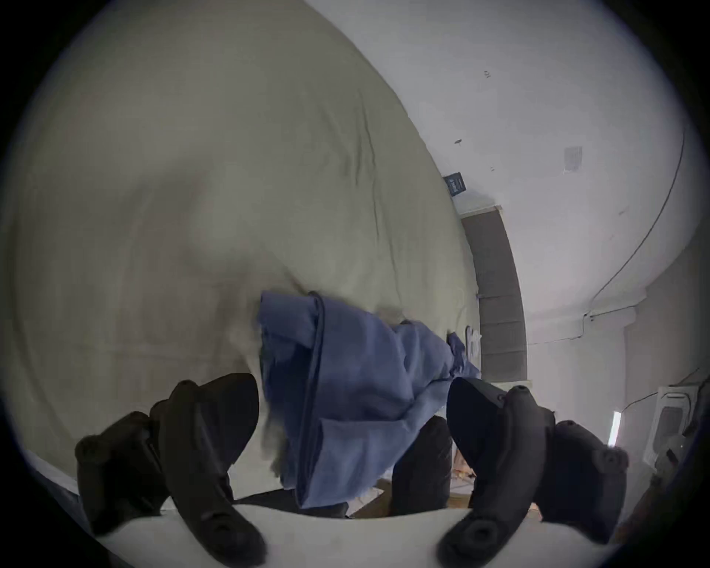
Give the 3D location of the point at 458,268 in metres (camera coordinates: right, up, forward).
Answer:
(0.409, 0.067, 0.771)

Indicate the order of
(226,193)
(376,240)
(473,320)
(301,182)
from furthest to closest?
1. (473,320)
2. (376,240)
3. (301,182)
4. (226,193)

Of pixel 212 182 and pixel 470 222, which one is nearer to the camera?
pixel 212 182

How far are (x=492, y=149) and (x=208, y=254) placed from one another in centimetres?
137.2

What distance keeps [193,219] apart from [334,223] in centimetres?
12.2

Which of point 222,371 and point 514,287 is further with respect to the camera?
point 514,287

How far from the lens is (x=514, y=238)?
1533 millimetres

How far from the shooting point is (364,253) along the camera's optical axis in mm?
220

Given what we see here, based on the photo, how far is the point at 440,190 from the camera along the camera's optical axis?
81.8cm

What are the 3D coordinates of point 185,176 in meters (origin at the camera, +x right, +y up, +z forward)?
(-0.097, 0.062, 0.083)

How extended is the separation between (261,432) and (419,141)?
3.280 feet

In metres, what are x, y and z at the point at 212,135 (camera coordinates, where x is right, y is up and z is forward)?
(-0.096, 0.100, 0.095)

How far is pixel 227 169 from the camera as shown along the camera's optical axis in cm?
10.6

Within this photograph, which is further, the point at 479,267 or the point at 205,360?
the point at 479,267

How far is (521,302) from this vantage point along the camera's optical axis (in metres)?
0.928

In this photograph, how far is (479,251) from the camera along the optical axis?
1.172 metres

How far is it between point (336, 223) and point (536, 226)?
1984 millimetres

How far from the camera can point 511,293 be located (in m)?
0.976

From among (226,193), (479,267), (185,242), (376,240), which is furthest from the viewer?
(479,267)

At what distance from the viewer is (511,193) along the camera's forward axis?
111.3cm

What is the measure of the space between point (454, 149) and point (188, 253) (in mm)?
1299

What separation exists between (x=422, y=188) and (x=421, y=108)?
0.651m

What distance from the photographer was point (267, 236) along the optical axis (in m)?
0.129
